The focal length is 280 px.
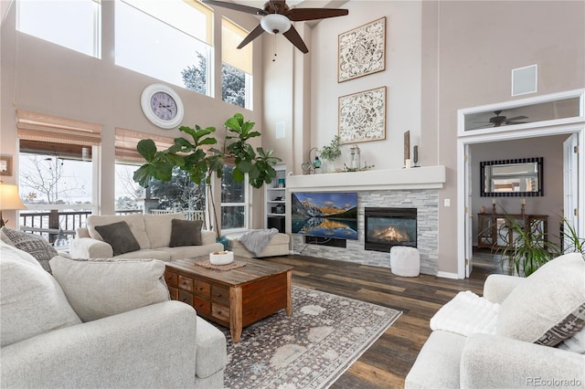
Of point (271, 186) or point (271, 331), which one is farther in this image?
point (271, 186)

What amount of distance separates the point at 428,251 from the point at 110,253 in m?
4.42

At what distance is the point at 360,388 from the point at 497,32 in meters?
4.71

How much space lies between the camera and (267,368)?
75.1 inches

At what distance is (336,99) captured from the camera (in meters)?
5.75

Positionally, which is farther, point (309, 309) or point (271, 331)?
point (309, 309)

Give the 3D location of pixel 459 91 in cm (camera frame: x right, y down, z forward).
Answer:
(245, -151, 411)

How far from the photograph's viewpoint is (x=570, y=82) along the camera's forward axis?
3.40 meters

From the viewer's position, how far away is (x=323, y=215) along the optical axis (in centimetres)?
557

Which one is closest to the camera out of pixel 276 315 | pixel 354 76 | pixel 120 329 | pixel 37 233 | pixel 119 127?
pixel 120 329

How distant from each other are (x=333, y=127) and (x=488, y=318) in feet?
15.5

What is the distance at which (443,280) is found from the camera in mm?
4012

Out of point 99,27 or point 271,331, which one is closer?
point 271,331

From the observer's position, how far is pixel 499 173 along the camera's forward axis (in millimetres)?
6176

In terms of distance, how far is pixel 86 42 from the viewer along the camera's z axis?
13.4ft

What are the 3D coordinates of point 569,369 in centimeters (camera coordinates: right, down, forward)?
(90, 57, 91)

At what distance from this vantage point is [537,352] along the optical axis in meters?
0.96

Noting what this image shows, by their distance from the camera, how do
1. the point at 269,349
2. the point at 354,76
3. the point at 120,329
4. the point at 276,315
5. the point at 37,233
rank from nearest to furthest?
1. the point at 120,329
2. the point at 269,349
3. the point at 276,315
4. the point at 37,233
5. the point at 354,76

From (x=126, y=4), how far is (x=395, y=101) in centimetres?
476

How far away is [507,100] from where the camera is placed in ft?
12.3

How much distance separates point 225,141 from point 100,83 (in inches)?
91.7

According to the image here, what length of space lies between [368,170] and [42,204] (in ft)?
16.4

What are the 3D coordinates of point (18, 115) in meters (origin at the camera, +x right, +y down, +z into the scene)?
(-3.38, -0.98, 3.45)
